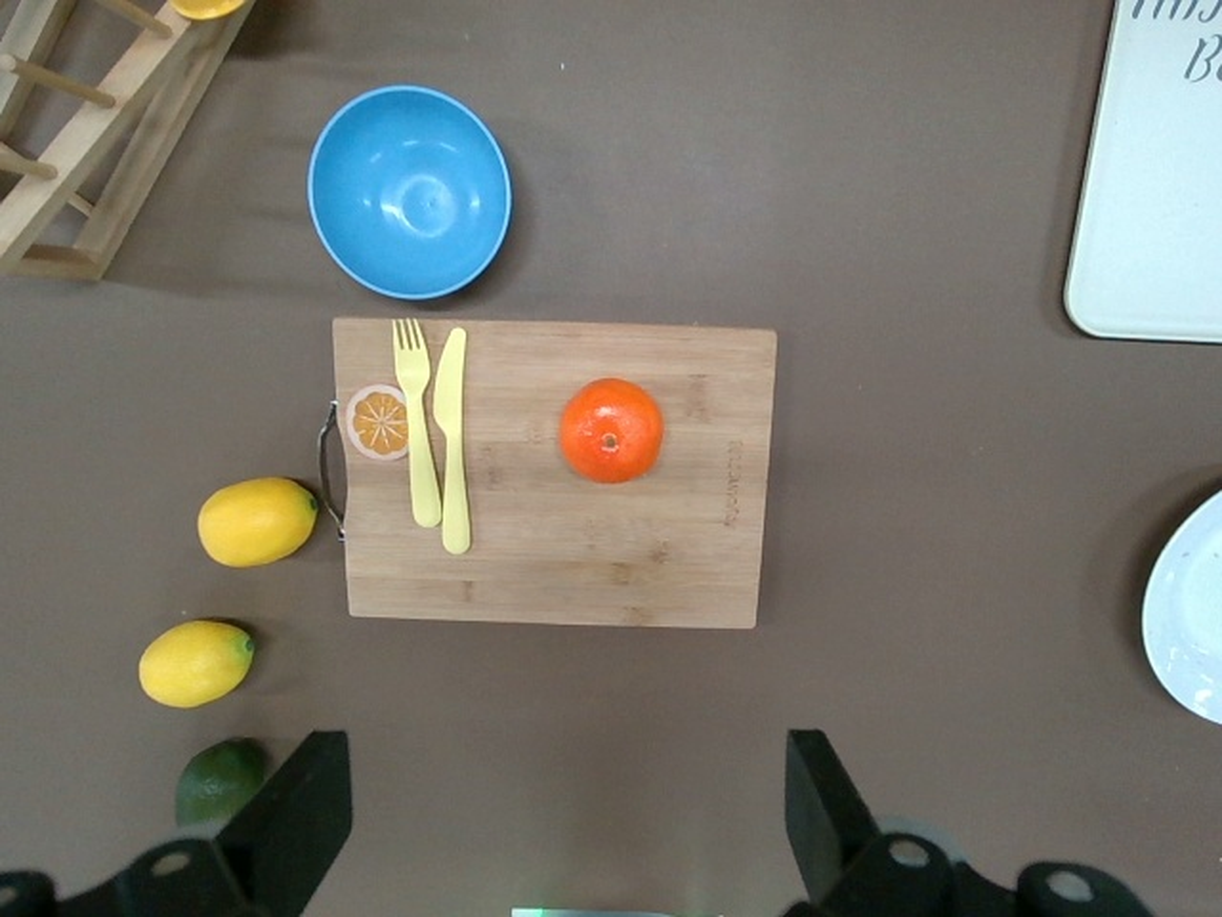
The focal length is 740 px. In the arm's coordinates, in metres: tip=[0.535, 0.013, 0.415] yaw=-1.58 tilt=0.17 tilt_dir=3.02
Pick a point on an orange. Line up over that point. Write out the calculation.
Orange: pixel (613, 428)
Where the gripper would land: (611, 428)
Gap right in the image: about 0.002 m
Gap up in the image: about 0.000 m
Image right, in the arm's axes = (cos(yaw), sin(yaw)) = (cos(-1.58), sin(-1.58)) = (-0.009, -1.000)
Image up, in the arm's axes = (-sin(yaw), cos(yaw)) = (1.000, -0.009)
Move = gap right * image right + gap up * image up = 0.002 * (-0.009, -1.000) + 0.000 * (1.000, -0.009) = (0.000, -0.002) m
Target = tip + move = (0.535, 0.013) + (0.000, -0.002) = (0.535, 0.011) m
Distance to move = sqrt(0.000^2 + (-0.002)^2) = 0.002 m
Lined up before the move (within 0.02 m)? 0.002 < 0.02, so yes
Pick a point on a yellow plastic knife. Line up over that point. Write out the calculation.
Yellow plastic knife: pixel (447, 396)
Where the gripper would land: (611, 428)
Gap right in the image: about -0.123 m
Gap up in the image: about 0.016 m
Image right, in the arm's axes = (cos(yaw), sin(yaw)) = (cos(-1.58), sin(-1.58)) = (-0.009, -1.000)
Image up, in the arm's axes = (-sin(yaw), cos(yaw)) = (1.000, -0.009)
Move = gap right * image right + gap up * image up = -0.123 * (-0.009, -1.000) + 0.016 * (1.000, -0.009) = (0.017, 0.123) m
Target = tip + move = (0.535, 0.013) + (0.017, 0.123) = (0.552, 0.136) m
Distance to move = sqrt(0.017^2 + 0.123^2) = 0.124 m
Lined up before the move (within 0.02 m)? 0.124 >= 0.02, so no
